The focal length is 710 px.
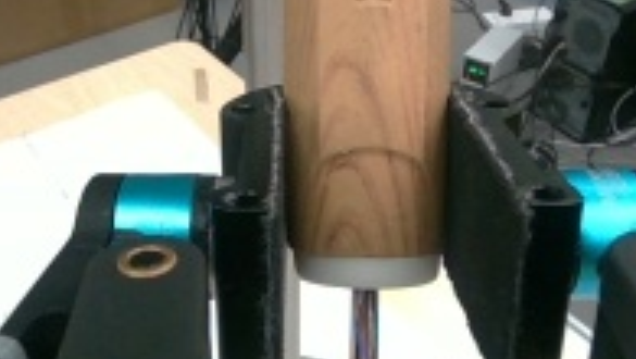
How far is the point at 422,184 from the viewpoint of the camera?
0.334 feet

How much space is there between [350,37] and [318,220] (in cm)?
2.6

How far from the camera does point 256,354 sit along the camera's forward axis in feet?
0.269

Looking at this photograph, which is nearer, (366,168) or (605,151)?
(366,168)

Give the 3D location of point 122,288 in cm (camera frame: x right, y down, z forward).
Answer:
(-1.8, 1.0, 6.5)

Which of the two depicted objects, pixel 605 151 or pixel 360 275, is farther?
pixel 605 151

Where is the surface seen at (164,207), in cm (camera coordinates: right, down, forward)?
(-1.8, 0.3, 8.4)

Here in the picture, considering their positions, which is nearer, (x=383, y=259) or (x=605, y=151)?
(x=383, y=259)

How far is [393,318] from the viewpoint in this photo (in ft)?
1.547

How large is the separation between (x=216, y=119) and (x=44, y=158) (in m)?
0.166

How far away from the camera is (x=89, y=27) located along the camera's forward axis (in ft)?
6.733

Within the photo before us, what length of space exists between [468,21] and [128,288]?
2.297 meters

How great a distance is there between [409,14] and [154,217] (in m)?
0.045

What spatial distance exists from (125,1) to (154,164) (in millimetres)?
1636

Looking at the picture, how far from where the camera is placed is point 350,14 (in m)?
0.097

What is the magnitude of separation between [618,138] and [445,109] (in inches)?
68.57

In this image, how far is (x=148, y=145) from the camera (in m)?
0.618

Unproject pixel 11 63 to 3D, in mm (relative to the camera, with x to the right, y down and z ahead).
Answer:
(-873, -328, 1954)

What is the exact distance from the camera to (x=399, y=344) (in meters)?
0.455

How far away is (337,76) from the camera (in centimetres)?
9.9

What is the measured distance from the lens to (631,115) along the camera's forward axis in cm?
170.2
